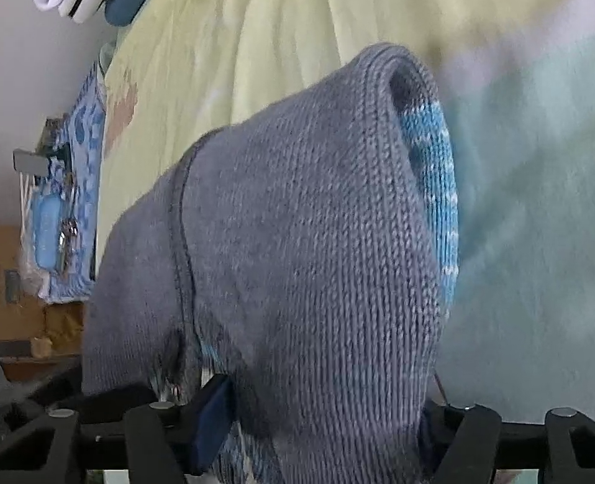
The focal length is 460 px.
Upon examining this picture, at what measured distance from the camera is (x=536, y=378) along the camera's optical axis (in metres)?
0.12

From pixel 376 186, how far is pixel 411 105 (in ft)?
0.17

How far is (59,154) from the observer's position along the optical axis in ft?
2.89

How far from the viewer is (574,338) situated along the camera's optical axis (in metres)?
0.11

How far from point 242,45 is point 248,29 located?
1.3 centimetres

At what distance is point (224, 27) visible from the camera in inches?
12.33

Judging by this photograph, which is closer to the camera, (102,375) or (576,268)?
(576,268)

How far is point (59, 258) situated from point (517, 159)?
0.86 metres

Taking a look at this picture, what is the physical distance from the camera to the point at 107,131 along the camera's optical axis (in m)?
0.55

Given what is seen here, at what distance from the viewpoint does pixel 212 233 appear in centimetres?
17.0

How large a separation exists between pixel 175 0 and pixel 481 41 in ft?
1.21

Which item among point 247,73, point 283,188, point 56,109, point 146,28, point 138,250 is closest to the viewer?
point 283,188

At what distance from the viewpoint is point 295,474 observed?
0.11 metres

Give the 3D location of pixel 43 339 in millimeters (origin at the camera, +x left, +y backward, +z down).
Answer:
(840, -1341, 308)

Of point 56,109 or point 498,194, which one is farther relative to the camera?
point 56,109

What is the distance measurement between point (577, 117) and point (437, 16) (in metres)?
0.07

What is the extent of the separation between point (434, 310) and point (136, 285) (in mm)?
160

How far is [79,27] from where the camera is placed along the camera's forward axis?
0.78 metres

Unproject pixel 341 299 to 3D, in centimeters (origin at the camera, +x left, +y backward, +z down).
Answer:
(-1.0, -10.4, 1.3)

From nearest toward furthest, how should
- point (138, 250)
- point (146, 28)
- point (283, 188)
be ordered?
1. point (283, 188)
2. point (138, 250)
3. point (146, 28)

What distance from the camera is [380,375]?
0.317ft

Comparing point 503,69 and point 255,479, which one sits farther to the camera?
point 503,69

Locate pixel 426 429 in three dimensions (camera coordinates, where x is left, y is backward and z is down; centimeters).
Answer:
(-2.8, -9.2, 4.0)
